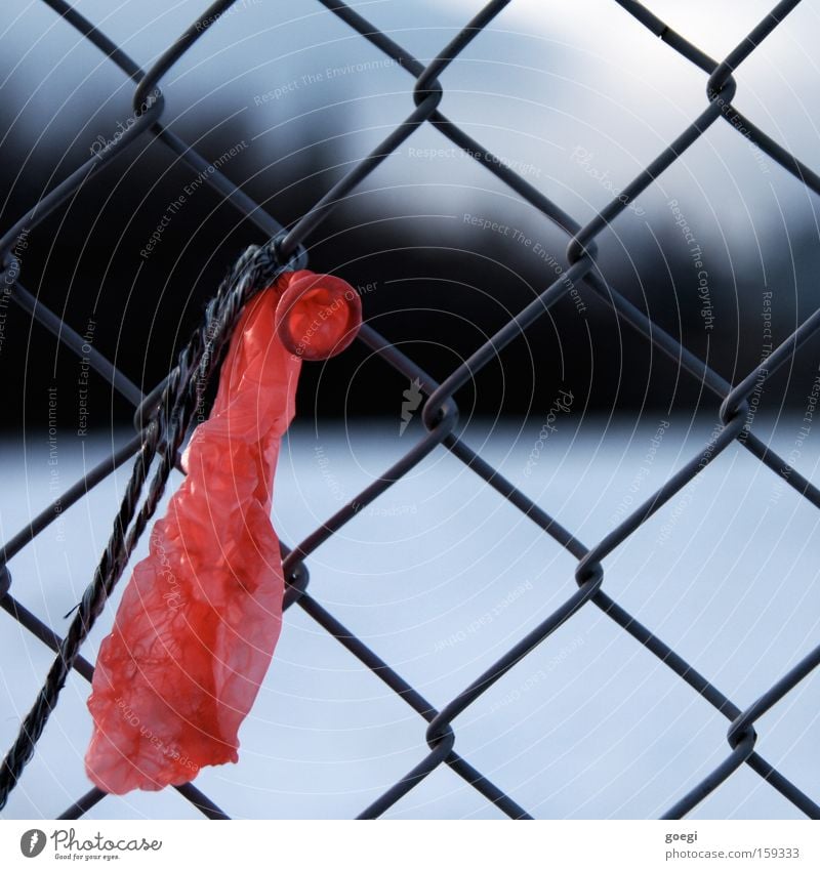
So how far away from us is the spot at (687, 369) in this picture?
about 454 mm
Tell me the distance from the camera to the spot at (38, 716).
about 441 mm
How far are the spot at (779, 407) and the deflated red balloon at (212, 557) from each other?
about 166 mm
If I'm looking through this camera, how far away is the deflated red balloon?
about 427 mm
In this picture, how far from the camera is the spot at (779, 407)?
about 479 mm
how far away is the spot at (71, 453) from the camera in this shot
about 452 mm
